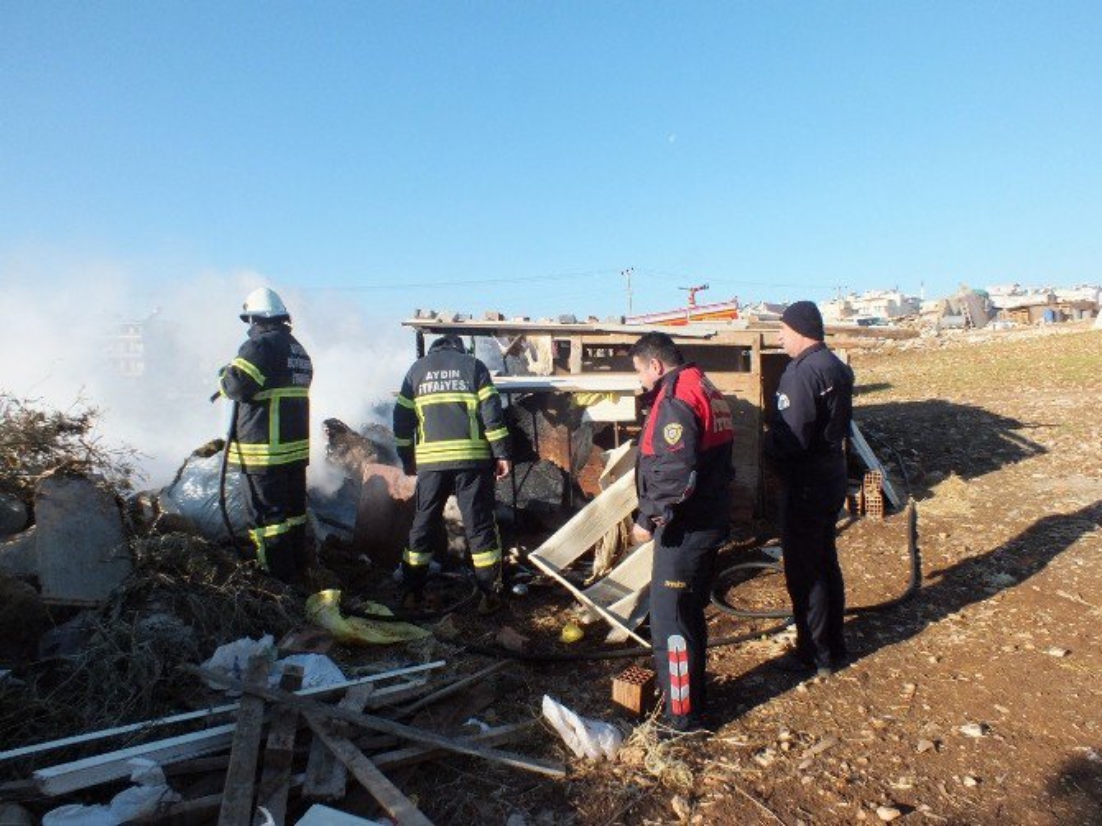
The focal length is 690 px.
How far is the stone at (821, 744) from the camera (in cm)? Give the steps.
Opposite edges: (805, 756), (837, 737)
Physical span ≈ 17.0 cm
Span in pixels = √((837 - 805)² + (756 - 737)²) = 37 px
Distance = focal length × physical span / span in pixels = 690 × 17.0 / 37 = 317.0 cm
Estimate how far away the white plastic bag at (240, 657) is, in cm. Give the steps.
Opposite edges: (202, 666), (274, 640)
Physical span ≈ 41.2 cm
Span in pixels = √((274 - 202)² + (666 - 640)²) = 77 px
Distance = focal length × physical span / span in pixels = 690 × 41.2 / 77 = 369.2 cm
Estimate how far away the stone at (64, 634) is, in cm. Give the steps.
Opposite edges: (38, 653), (97, 618)
Physical span ≈ 37.5 cm
Span in pixels = √((97 - 38)² + (653 - 618)²) = 69 px
Distance = focal length × physical span / span in pixels = 690 × 37.5 / 69 = 375.0 cm
